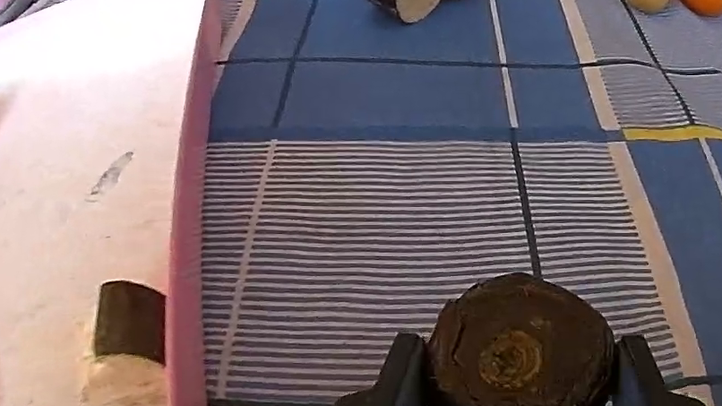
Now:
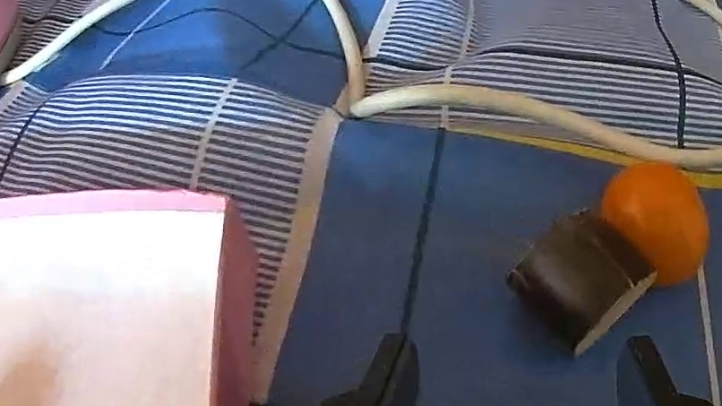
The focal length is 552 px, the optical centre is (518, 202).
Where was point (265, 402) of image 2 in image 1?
[226, 64]
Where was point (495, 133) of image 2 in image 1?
out of view
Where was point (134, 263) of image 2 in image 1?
[154, 11]
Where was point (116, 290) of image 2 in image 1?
[140, 37]
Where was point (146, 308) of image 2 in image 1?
[158, 37]
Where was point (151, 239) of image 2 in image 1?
out of view
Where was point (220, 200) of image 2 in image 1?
out of view
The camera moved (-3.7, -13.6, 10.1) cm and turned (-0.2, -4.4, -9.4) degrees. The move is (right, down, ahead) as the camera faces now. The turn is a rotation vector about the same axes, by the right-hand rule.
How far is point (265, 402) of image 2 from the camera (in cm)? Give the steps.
Same point in image 1: (226, 64)
Lens distortion: too large to triangulate
Depth: about 12.8 cm
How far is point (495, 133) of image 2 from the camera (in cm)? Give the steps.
Same point in image 1: out of view, so can't triangulate
Depth: about 18.5 cm
